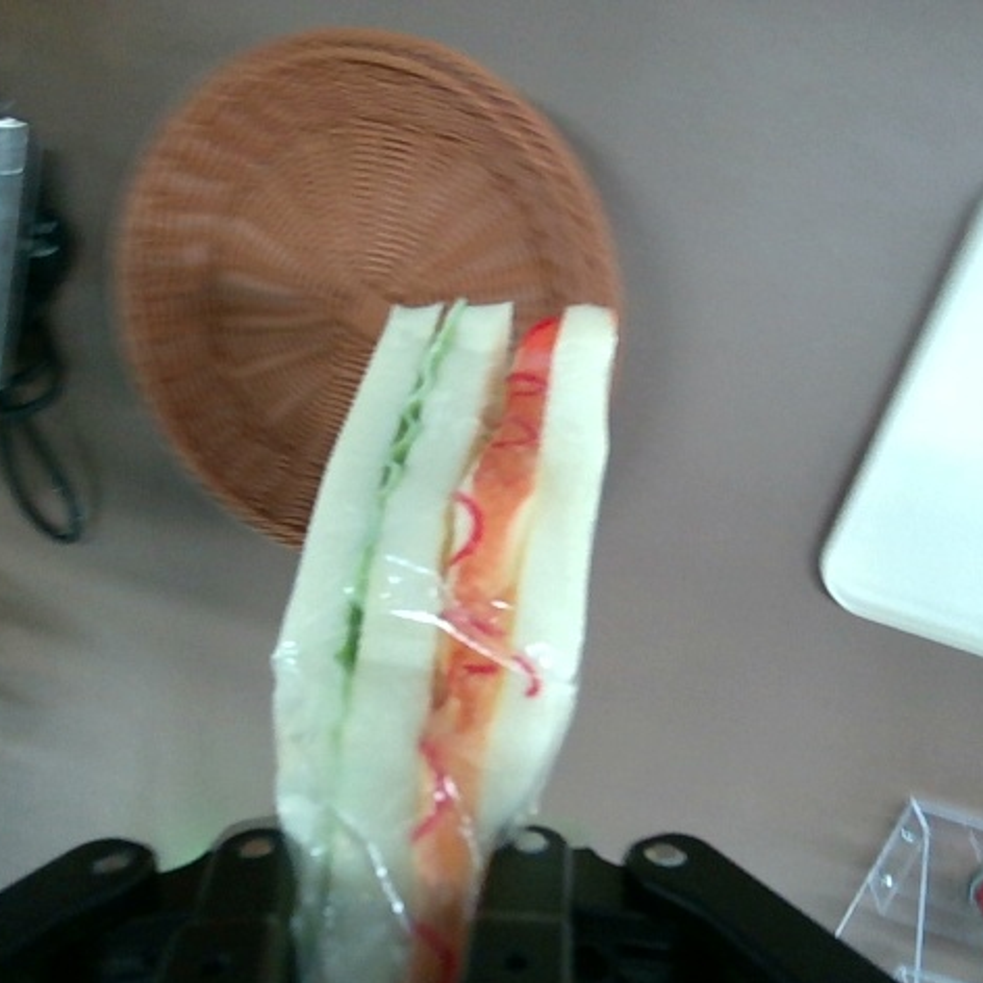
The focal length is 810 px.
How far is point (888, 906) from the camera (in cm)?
58.3
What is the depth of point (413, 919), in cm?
10.5
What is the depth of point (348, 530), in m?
0.132
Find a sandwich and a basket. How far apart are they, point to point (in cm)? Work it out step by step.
Sandwich: pixel (442, 627), depth ≈ 12.1 cm
Basket: pixel (315, 232), depth ≈ 47.9 cm
Difference across the image ≈ 21.1 cm
Depth difference = 47.9 − 12.1 = 35.8 cm
Total distance = √(difference across the image² + depth difference²) = √(21.1² + 35.8²) = 41.6 cm
